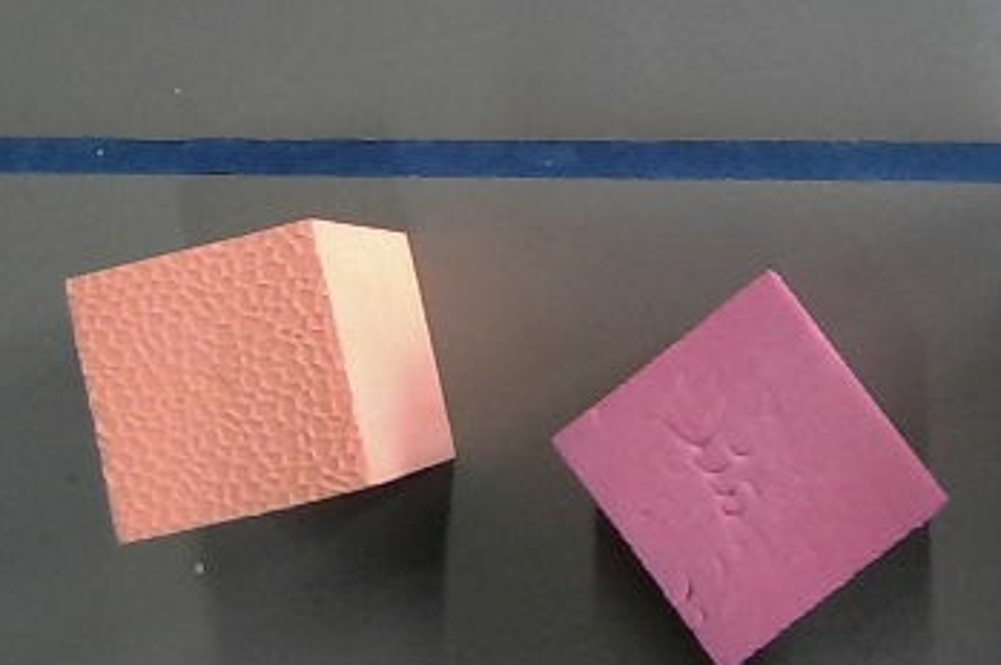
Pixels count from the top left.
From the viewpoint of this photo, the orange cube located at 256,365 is 28.9 centimeters away.
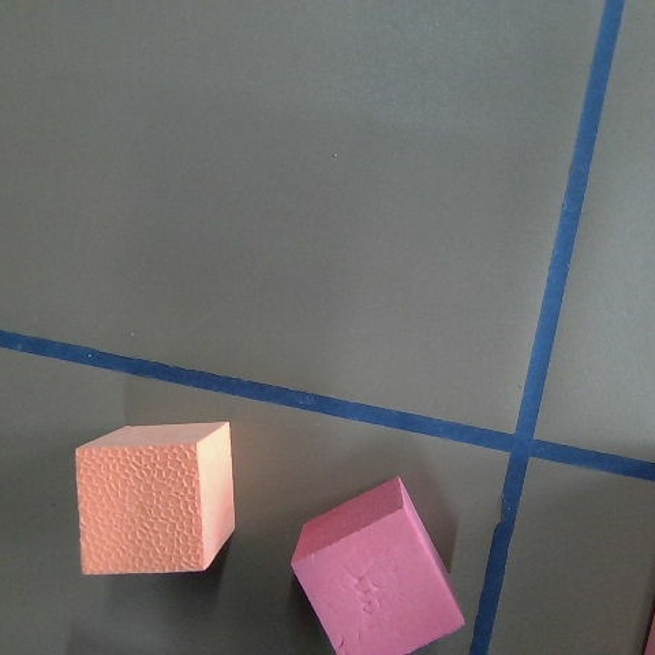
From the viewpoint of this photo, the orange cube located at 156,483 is 29.5 centimeters away.
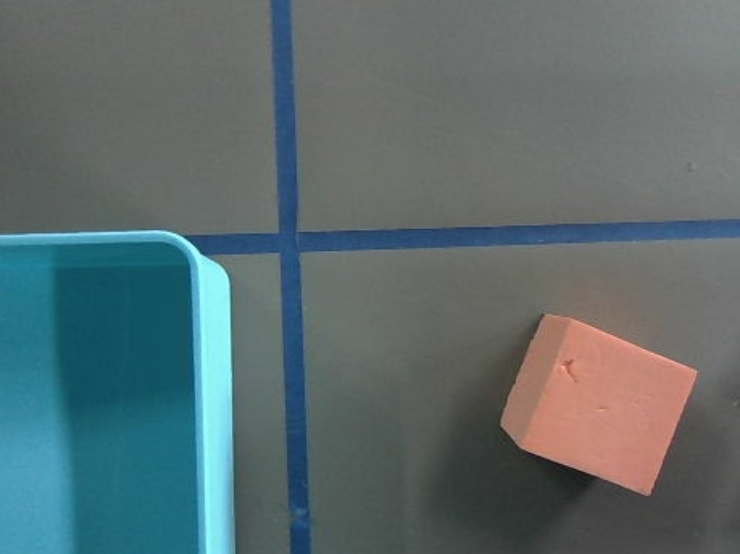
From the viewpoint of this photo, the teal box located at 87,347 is 35.3 centimeters away.
